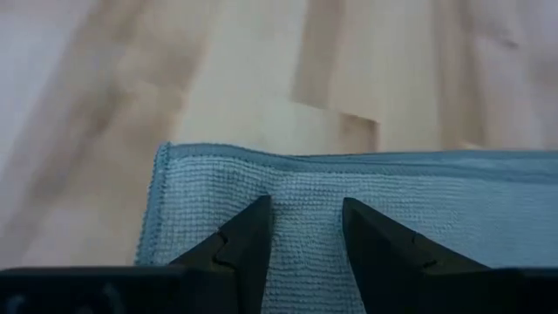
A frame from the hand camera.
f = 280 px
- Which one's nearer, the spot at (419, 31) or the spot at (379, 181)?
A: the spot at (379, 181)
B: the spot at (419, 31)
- A
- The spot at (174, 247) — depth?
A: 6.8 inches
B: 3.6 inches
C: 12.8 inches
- B
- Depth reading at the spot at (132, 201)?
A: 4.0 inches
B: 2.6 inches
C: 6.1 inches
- A
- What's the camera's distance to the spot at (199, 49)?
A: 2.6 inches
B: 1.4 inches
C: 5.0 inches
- C
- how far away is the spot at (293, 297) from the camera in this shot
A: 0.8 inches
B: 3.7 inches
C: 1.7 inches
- B
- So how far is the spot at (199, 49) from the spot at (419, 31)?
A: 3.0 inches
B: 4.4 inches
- B
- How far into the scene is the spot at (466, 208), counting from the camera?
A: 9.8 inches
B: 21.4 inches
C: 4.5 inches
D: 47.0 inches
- C
